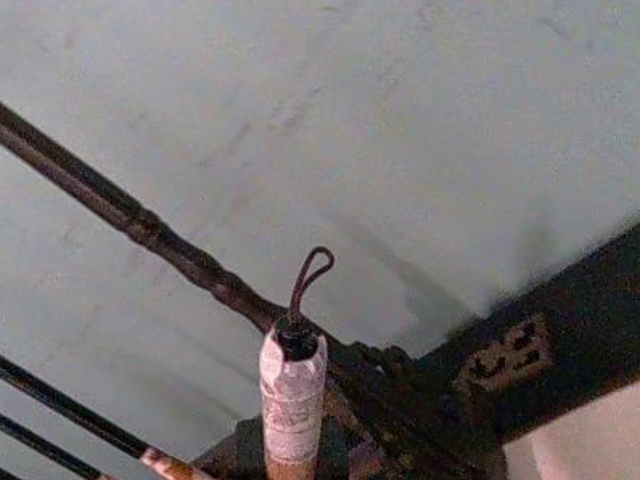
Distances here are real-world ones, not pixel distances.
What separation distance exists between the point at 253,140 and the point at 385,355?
0.428 feet

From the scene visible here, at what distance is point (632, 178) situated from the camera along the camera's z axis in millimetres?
330

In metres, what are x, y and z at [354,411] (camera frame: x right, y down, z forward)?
(0.013, 0.068, 0.254)

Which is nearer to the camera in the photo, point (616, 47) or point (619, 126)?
point (616, 47)

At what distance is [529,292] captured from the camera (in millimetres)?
371

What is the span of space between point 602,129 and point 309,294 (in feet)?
0.61

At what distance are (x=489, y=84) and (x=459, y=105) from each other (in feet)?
0.06

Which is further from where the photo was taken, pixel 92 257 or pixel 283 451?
pixel 92 257

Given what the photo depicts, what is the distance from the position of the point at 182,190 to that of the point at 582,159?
0.21 metres

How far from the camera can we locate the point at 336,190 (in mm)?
349

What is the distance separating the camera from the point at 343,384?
10.10 inches

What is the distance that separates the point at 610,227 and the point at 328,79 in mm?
168

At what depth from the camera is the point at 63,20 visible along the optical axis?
300mm

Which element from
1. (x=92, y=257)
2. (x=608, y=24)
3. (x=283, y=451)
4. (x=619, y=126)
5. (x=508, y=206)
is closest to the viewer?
(x=283, y=451)

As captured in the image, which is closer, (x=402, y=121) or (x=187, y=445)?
(x=402, y=121)

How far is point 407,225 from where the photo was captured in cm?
36.0

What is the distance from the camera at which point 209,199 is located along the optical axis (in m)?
0.36

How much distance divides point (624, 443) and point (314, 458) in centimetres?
16.7

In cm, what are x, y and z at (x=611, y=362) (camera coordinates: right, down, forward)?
(13.0, 5.5, 29.5)

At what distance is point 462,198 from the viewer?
0.35 meters

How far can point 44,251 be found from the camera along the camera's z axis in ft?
1.30

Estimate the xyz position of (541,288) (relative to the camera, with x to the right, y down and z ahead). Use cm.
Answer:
(12.3, 2.7, 36.7)

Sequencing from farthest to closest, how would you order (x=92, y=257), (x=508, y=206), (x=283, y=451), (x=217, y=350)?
1. (x=217, y=350)
2. (x=92, y=257)
3. (x=508, y=206)
4. (x=283, y=451)
